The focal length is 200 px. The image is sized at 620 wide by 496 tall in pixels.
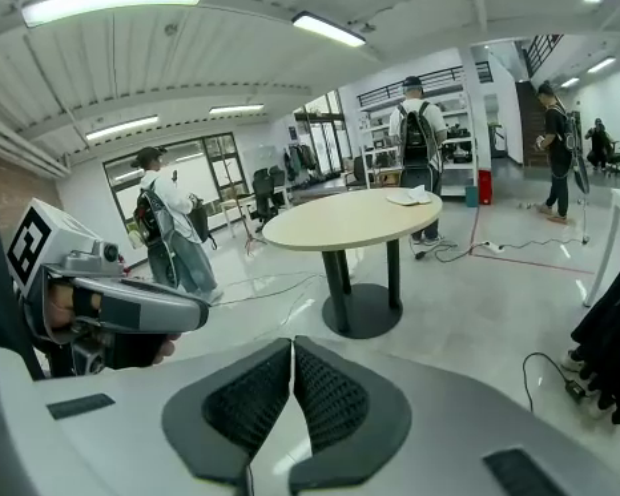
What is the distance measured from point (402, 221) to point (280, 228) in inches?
24.04

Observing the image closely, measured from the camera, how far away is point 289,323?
57.43 inches

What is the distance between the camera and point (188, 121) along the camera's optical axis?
381.1 centimetres

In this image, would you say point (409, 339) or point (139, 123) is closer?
point (409, 339)

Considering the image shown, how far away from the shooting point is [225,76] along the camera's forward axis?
8.292 feet

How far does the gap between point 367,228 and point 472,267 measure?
138.4 centimetres

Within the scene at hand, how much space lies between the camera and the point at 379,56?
2799mm

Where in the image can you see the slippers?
[410, 196]

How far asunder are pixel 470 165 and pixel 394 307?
2.797 meters

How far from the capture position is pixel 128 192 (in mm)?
3540

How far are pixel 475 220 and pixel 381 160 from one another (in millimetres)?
2207

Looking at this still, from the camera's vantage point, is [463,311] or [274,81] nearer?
[463,311]

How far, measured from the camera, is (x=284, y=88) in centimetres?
369.0

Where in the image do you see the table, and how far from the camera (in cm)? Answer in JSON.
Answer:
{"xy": [350, 218], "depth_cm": 95.7}

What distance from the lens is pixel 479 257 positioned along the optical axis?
1584mm

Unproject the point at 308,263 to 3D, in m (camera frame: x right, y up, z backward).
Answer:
(-0.022, -0.181, -2.269)

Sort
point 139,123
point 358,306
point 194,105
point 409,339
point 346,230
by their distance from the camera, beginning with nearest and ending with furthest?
1. point 346,230
2. point 409,339
3. point 358,306
4. point 139,123
5. point 194,105

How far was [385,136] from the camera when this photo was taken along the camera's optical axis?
3.450m

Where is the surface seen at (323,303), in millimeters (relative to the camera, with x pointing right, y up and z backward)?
(113, -442, -1572)
